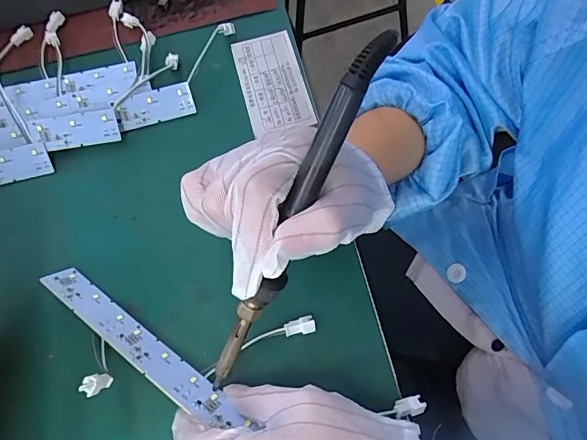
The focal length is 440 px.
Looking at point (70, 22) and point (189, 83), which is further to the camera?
point (70, 22)

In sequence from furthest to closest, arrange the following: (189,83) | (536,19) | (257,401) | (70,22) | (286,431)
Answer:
(70,22)
(189,83)
(536,19)
(257,401)
(286,431)

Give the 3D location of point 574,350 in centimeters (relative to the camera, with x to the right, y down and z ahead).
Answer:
(18.7, 8.7, 29.1)

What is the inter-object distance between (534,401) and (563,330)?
112mm

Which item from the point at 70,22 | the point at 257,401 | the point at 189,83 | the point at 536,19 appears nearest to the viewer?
the point at 257,401

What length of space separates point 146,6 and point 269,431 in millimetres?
371

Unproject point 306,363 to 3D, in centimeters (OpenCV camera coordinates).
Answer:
(0.8, 9.0, 27.3)

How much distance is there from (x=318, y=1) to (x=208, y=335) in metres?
1.307

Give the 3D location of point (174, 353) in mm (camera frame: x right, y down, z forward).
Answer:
(-74, 83, 271)

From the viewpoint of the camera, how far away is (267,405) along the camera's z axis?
232 mm

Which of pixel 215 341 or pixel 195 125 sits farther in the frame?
pixel 195 125

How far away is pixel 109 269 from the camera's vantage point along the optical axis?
0.309m

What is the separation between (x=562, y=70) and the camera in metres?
0.271

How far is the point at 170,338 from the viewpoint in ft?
0.935

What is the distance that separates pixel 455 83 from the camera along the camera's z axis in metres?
0.338

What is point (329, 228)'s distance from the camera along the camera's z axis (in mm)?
203

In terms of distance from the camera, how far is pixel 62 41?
1.275ft

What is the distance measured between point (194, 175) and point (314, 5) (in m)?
1.268

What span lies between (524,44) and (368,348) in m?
0.221

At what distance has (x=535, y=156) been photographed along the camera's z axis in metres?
0.316

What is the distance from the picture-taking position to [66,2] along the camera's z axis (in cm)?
38.7

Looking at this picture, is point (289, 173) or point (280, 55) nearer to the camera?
point (289, 173)

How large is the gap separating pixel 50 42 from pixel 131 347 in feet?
0.934
